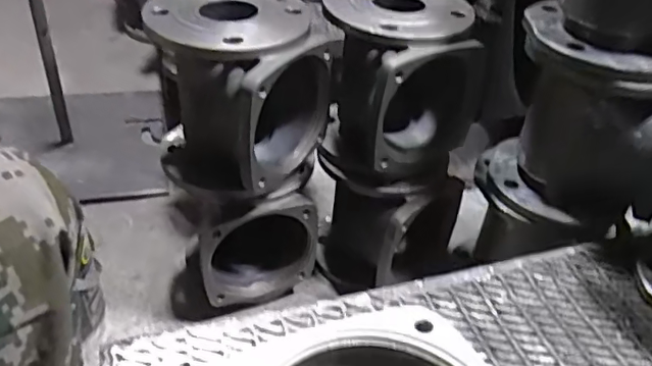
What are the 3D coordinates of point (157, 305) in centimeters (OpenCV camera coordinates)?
(-23.8, 17.3, 82.5)

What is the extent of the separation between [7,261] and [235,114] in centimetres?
32.9

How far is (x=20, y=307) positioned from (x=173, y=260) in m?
0.557

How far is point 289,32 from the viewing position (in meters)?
0.621

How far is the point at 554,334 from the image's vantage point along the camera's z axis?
1.848ft

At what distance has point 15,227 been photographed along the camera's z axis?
318 mm

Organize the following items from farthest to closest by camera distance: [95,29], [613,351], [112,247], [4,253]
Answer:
[95,29], [112,247], [613,351], [4,253]

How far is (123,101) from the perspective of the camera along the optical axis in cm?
116.5

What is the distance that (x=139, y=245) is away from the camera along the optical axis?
920 millimetres

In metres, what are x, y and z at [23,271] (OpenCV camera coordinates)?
(-0.167, 0.049, 0.323)

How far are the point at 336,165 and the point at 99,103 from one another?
63.2 cm

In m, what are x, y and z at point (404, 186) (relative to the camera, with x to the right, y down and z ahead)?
(0.098, 0.004, 0.723)

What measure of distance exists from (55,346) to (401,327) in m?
0.200

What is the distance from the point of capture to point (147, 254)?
90.0 centimetres

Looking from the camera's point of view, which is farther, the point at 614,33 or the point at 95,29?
the point at 95,29

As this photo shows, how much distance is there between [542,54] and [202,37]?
349 mm

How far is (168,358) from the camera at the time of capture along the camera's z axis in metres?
0.519

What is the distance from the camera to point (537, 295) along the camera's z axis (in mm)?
600

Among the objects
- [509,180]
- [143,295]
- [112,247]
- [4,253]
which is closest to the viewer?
[4,253]

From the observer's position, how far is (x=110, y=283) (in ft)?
2.800

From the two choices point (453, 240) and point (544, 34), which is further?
point (453, 240)

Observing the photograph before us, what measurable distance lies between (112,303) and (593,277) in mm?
618
